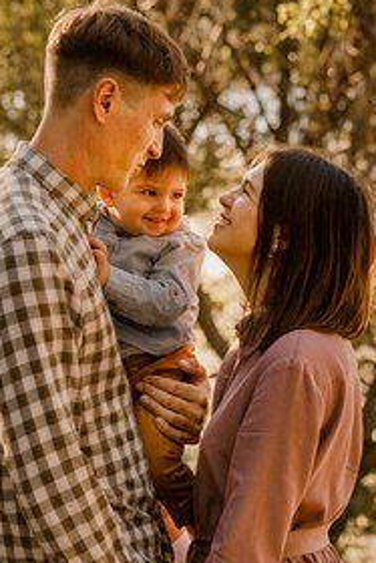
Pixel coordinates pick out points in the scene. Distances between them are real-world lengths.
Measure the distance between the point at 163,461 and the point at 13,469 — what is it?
0.38 metres

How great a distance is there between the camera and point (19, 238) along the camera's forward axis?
2678mm

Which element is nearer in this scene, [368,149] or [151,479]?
[151,479]

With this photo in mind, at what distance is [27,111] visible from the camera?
460 inches

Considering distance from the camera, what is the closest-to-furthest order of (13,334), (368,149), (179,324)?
(13,334), (179,324), (368,149)

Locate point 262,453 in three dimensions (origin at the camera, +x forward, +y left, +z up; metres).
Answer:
(2.74, -0.12, -0.28)

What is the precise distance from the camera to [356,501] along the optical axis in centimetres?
1183

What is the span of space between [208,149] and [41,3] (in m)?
1.57

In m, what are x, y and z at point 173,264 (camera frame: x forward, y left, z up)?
(3.68, 0.03, 0.04)

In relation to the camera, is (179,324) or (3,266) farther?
(179,324)

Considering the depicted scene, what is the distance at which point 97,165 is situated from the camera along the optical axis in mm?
2905

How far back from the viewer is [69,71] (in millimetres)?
2883

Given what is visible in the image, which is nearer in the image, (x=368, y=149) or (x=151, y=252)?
(x=151, y=252)

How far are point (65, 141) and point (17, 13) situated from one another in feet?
30.2

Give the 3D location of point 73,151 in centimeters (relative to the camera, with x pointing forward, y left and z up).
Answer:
(290, 20, 22)

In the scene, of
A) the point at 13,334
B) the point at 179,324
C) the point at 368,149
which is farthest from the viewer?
the point at 368,149

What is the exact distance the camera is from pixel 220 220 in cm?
297

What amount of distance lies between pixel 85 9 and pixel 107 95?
196 mm

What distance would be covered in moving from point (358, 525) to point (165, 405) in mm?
9673

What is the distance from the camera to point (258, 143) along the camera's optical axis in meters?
11.8

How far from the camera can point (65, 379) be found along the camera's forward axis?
8.89 feet

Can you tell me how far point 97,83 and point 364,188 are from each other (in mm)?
493

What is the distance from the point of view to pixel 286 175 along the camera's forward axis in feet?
9.44
